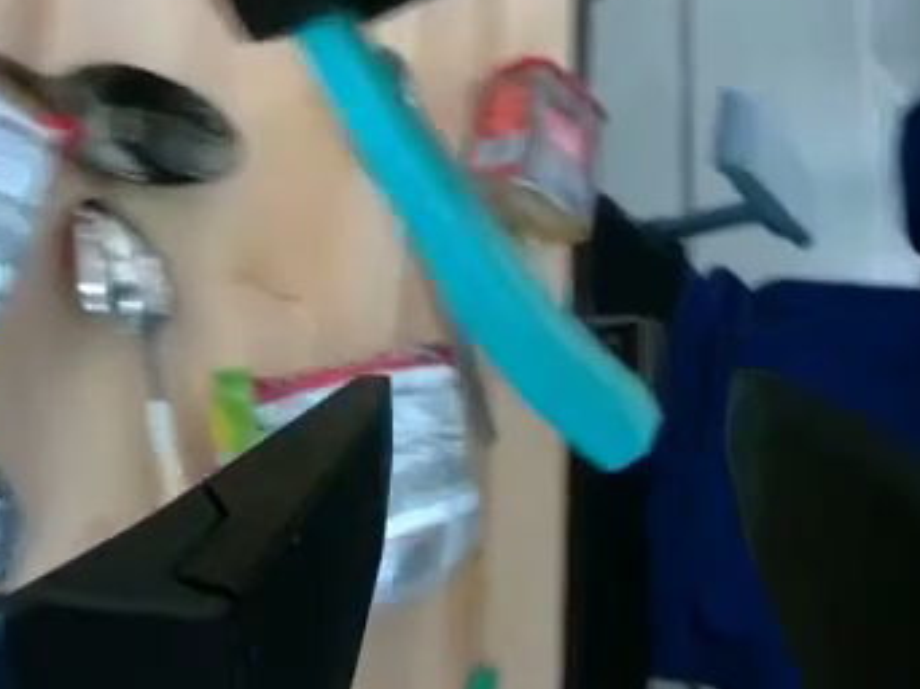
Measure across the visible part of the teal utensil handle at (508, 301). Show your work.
Actual size ≈ 8.4 cm
Edges: (296, 34), (634, 460)
Apparent size = sqrt((634 - 296)^2 + (460 - 34)^2) = 544 px
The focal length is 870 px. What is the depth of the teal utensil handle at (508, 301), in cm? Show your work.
Distance = focal length * actual size / apparent size = 870 * 8.4 / 544 = 13.4 cm
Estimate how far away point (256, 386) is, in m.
0.315
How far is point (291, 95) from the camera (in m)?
0.389
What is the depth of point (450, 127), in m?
0.468
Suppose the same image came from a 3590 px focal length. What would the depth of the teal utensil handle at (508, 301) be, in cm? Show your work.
Distance = focal length * actual size / apparent size = 3590 * 8.4 / 544 = 55.4 cm
